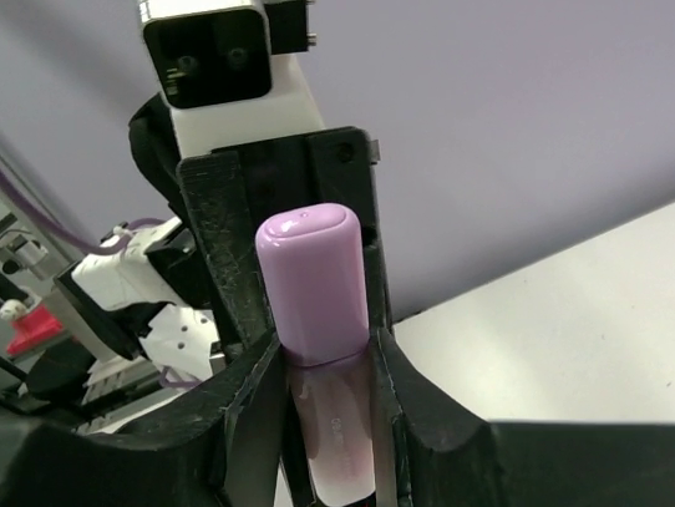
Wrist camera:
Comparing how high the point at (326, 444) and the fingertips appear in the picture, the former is lower.
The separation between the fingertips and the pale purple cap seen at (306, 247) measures 4.5 centimeters.
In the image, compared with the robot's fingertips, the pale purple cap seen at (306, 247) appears higher.
